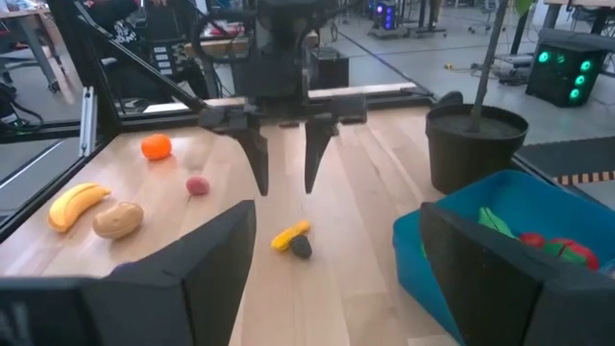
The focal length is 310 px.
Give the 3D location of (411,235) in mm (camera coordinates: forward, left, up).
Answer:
(310, -105, -64)

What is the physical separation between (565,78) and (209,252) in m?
3.697

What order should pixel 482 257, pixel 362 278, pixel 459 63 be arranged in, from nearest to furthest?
pixel 482 257
pixel 362 278
pixel 459 63

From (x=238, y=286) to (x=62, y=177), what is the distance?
60.8 cm

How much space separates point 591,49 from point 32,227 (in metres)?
3.724

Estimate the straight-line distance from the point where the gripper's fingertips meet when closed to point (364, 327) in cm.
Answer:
21.5

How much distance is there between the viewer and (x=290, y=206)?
0.435 meters

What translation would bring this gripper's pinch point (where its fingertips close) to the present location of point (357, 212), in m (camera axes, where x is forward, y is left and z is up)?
(0.303, -0.058, -0.036)

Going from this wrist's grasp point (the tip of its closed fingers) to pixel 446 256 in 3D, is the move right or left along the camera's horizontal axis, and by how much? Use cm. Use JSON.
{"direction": "right", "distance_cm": 3.0}

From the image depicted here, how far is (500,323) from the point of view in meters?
0.069

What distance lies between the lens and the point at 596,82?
3.026 metres

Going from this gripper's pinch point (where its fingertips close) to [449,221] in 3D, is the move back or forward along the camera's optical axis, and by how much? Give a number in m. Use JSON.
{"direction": "back", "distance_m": 0.021}

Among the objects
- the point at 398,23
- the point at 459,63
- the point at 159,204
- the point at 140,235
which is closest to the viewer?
the point at 140,235

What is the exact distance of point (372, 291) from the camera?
1.020 feet

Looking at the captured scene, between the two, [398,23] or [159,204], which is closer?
[159,204]

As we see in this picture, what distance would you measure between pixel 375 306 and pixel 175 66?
81.07 inches

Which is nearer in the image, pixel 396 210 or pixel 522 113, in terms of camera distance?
pixel 396 210

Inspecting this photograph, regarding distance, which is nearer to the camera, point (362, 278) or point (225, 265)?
point (225, 265)

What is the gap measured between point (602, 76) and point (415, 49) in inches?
95.90

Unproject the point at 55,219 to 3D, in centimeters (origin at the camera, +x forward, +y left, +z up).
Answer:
(40.6, 33.0, -6.3)

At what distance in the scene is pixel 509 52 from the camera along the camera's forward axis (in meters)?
3.975

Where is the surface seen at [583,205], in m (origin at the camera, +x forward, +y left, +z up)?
(0.304, -0.273, -0.033)

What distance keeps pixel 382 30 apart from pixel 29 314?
5.984 m

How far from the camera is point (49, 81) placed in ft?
12.121

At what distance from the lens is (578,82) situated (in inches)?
108.76

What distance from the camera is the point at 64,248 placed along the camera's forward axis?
0.392 meters

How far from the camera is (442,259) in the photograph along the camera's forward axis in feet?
0.299
